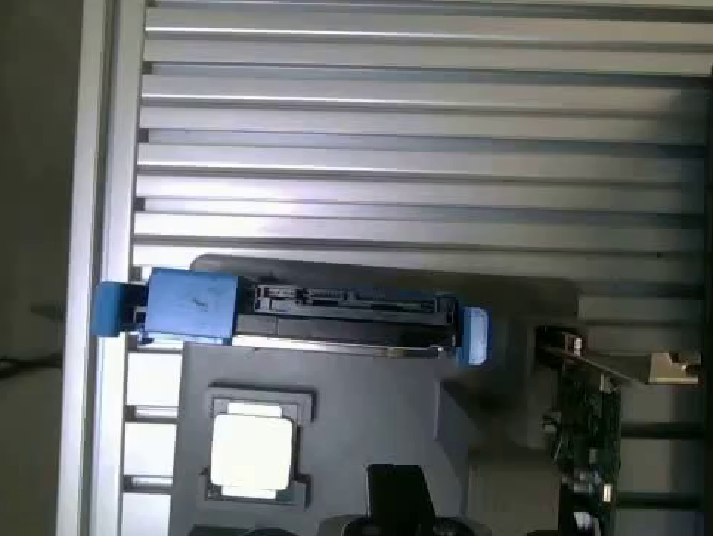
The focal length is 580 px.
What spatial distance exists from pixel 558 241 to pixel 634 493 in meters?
0.147

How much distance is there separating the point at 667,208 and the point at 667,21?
0.358 ft

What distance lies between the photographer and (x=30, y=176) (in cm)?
115.2

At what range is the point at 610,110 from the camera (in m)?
0.332

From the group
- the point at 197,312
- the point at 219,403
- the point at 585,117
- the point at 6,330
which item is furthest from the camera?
the point at 6,330

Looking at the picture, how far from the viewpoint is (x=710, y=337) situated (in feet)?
1.042

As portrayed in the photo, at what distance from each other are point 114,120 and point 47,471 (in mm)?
1051

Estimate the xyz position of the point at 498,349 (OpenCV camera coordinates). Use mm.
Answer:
(78, 45, 322)

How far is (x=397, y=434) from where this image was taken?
1.049 ft

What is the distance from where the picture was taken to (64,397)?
0.327 metres

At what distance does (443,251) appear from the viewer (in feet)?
1.085

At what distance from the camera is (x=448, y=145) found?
33.3 cm

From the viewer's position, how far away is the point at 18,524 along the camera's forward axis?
113.6 centimetres

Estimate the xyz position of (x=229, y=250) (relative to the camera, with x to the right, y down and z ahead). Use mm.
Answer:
(-73, -10, 332)

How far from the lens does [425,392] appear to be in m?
0.321

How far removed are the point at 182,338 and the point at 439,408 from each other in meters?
0.184

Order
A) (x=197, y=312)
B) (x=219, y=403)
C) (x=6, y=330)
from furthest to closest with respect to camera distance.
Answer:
(x=6, y=330), (x=219, y=403), (x=197, y=312)

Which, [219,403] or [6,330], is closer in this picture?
[219,403]

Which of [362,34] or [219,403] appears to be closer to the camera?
[219,403]

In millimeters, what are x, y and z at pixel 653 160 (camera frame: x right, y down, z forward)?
(169, -62, 331)

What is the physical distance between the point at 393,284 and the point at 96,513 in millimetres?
213

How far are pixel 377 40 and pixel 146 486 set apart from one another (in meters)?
0.288

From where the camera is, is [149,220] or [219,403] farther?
[149,220]
